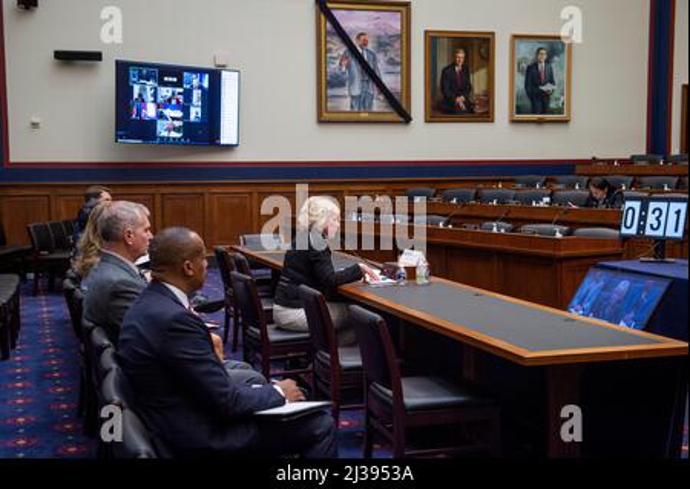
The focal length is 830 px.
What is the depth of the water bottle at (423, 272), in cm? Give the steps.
Opposite edges: (423, 257), (423, 284)
Actual span parallel to the image plane ≈ 16.1 cm
Span in the image = 284 - 257 = 27 px
Distance from the camera = focal length * actual span / span in the image = 830 * 16.1 / 27 = 494.9 cm
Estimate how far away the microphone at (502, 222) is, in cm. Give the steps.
Opposite edges: (507, 208), (507, 232)
Actual span parallel to the image plane ≈ 27.5 cm
Span in the image = 232 - 208 = 24 px
Distance from the camera = focal length * actual span / span in the image = 830 * 27.5 / 24 = 951.0 cm
